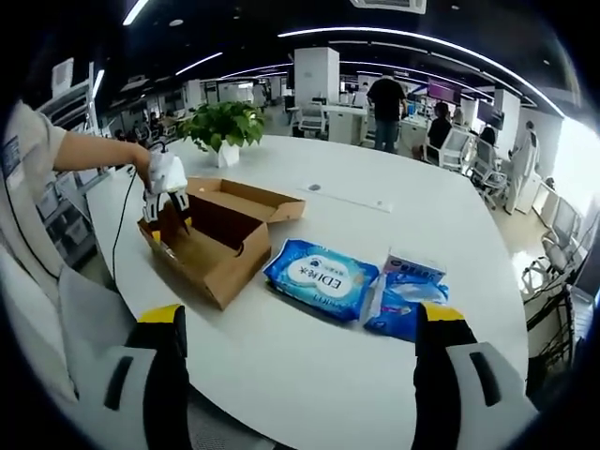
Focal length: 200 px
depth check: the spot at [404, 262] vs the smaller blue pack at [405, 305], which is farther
The spot at [404, 262]
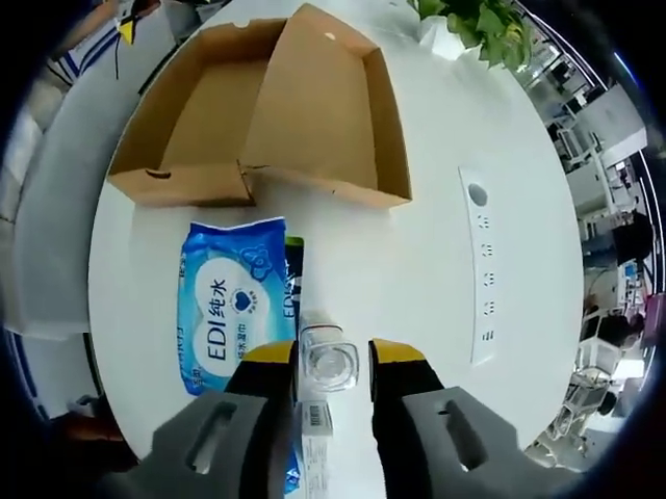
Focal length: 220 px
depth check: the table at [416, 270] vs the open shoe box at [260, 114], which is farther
The table
